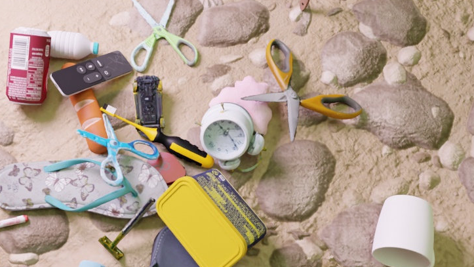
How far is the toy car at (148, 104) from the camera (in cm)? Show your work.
Opposite edges: (155, 75), (157, 132)
Physical span across the view ≈ 9.1 cm
Apparent span = √((157 - 155)² + (132 - 75)²) = 57 px
Focal length ≈ 600 px
Depth = focal length · physical span / apparent span = 600 · 9.1 / 57 = 95.8 cm
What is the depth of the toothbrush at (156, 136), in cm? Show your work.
Opposite edges: (100, 108), (213, 164)
Physical span across the view ≈ 19.8 cm
Apparent span = √((213 - 100)² + (164 - 108)²) = 126 px
Depth = focal length · physical span / apparent span = 600 · 19.8 / 126 = 94.3 cm
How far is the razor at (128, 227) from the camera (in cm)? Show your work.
Opposite edges: (100, 243), (155, 199)
Physical span across the view ≈ 10.2 cm
Apparent span = √((155 - 100)² + (243 - 199)²) = 70 px
Depth = focal length · physical span / apparent span = 600 · 10.2 / 70 = 87.4 cm
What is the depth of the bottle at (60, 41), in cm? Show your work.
Opposite edges: (12, 31), (88, 39)
Physical span across the view ≈ 12.7 cm
Apparent span = √((88 - 12)² + (39 - 31)²) = 76 px
Depth = focal length · physical span / apparent span = 600 · 12.7 / 76 = 100.3 cm
